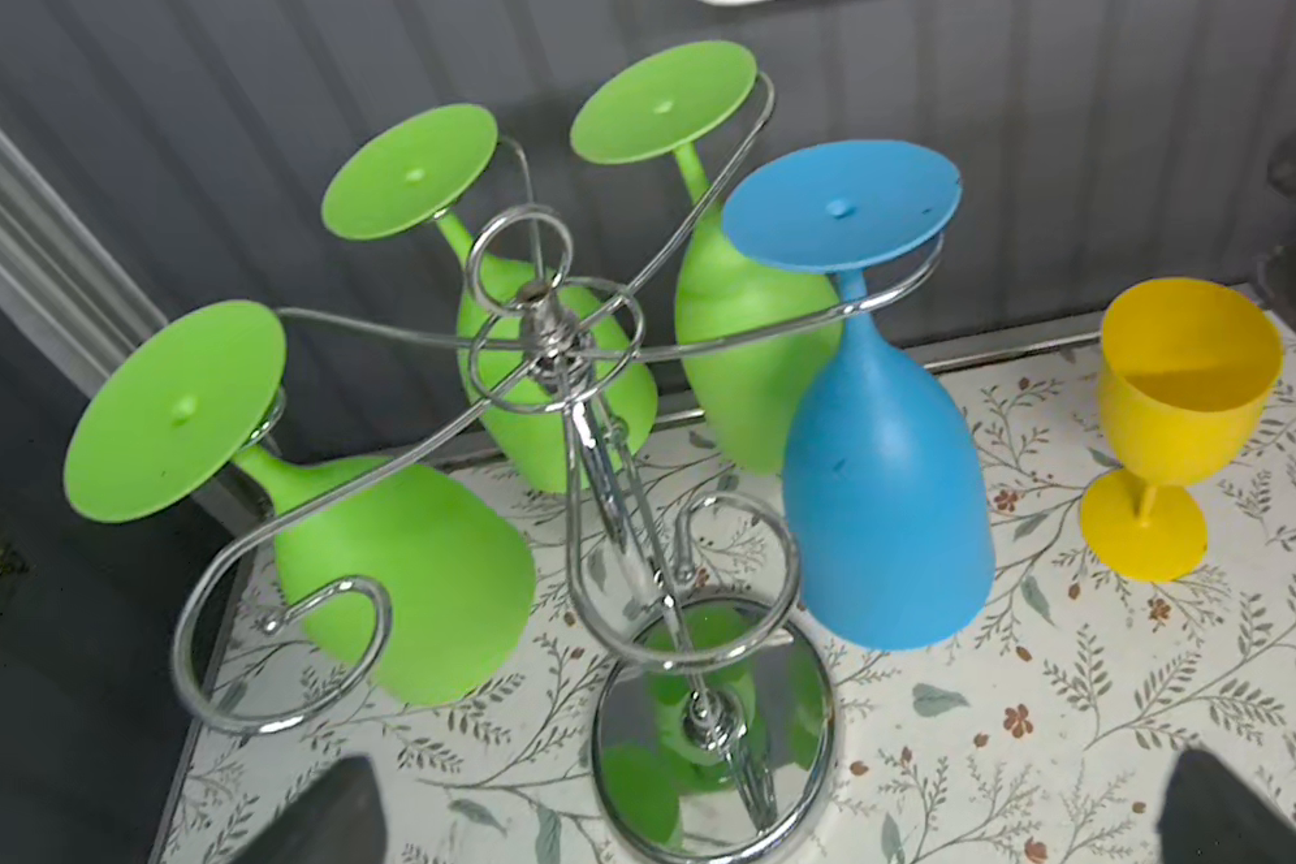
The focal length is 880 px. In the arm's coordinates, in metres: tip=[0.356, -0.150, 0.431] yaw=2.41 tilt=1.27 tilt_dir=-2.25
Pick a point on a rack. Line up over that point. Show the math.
Rack: at (552, 333)
Going straight down, the gripper lands: below the image
Error right in the image ≈ -0.081 m
Error up in the image ≈ 0.162 m
Image right, in the arm's axes = (cos(yaw), sin(yaw)) = (cos(2.41), sin(2.41)) = (-0.744, 0.668)
Image up, in the arm's axes = (-sin(yaw), cos(yaw)) = (-0.668, -0.744)
Move = error right × image right + error up × image up = -0.081 × (-0.744, 0.668) + 0.162 × (-0.668, -0.744) = (-0.048, -0.175) m
Target = tip + move = (0.356, -0.150) + (-0.048, -0.175) = (0.308, -0.325) m
Distance to move = √((-0.048)² + (-0.175)²) = 0.181 m
Lined up to begin with (within 0.02 m)? 0.181 ≥ 0.02, so no
